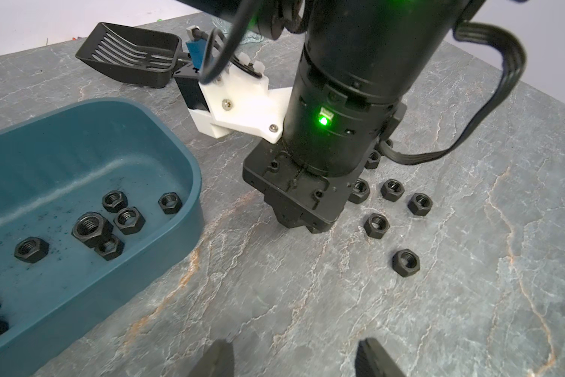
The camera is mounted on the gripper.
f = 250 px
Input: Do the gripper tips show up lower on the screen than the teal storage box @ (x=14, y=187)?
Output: Yes.
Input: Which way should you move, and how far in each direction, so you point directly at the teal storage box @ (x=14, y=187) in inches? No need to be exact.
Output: To aim the arm at the teal storage box @ (x=14, y=187), jog it 10 inches to the left and 0 inches up.
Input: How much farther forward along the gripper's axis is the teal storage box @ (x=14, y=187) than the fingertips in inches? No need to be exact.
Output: Depth-wise, along the approach, the teal storage box @ (x=14, y=187) lies in front of the fingers by 6 inches.
